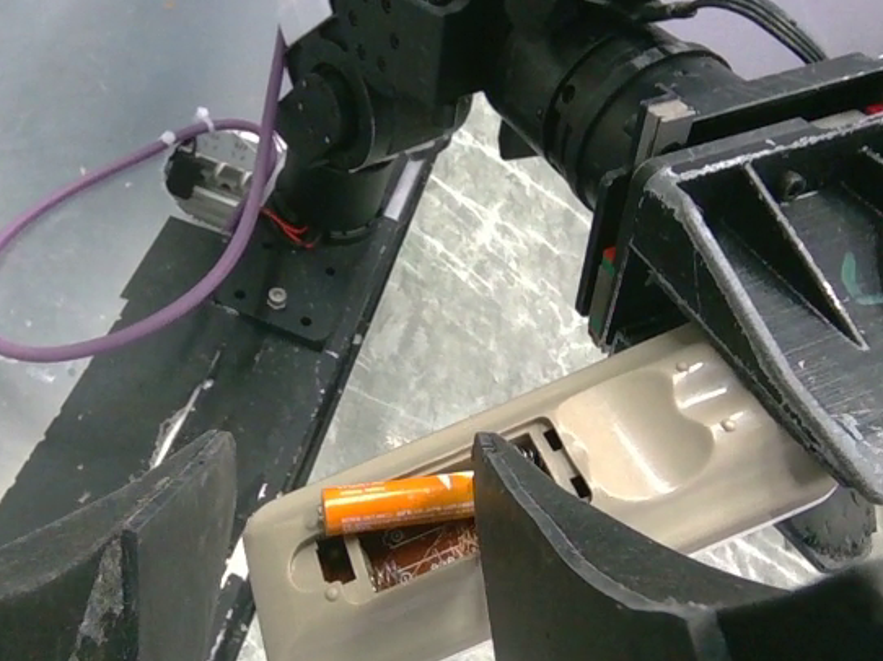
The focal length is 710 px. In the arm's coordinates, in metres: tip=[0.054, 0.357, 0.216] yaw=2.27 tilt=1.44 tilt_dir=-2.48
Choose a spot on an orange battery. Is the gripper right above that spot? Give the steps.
Orange battery: at (429, 499)
Where the gripper would land: (333, 484)
Gap right in the image: about 0.019 m
Gap up in the image: about -0.007 m
Image right, in the arm's axes = (cos(yaw), sin(yaw)) = (cos(2.27), sin(2.27)) = (-0.644, 0.765)
Image up, in the arm's axes = (-sin(yaw), cos(yaw)) = (-0.765, -0.644)
Move = gap right * image right + gap up * image up = 0.019 * (-0.644, 0.765) + (-0.007) * (-0.765, -0.644) = (-0.007, 0.019) m
Target = tip + move = (0.054, 0.357) + (-0.007, 0.019) = (0.047, 0.376) m
Length of the move = sqrt((-0.007)^2 + 0.019^2) = 0.02025 m
Lined up (within 0.02 m)? 0.02025 >= 0.02, so no
